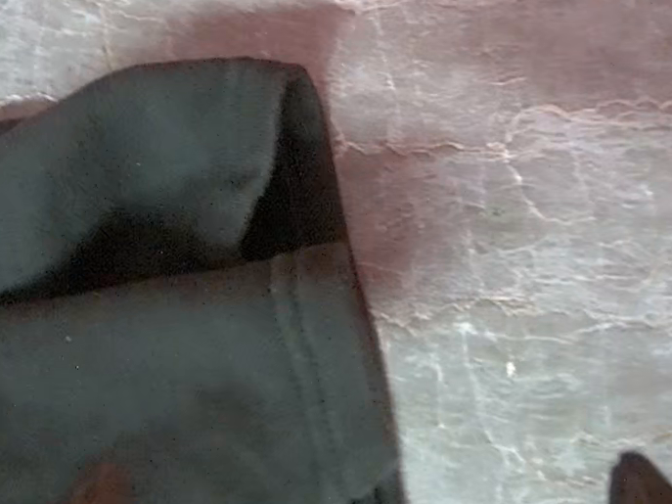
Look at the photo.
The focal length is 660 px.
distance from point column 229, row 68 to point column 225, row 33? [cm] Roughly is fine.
4 centimeters
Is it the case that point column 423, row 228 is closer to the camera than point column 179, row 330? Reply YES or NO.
NO
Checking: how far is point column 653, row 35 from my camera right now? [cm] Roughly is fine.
20 centimeters
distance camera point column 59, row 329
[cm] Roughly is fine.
18 centimeters
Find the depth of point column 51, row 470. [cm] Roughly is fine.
18 centimeters
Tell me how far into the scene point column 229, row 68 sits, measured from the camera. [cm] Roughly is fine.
19 centimeters
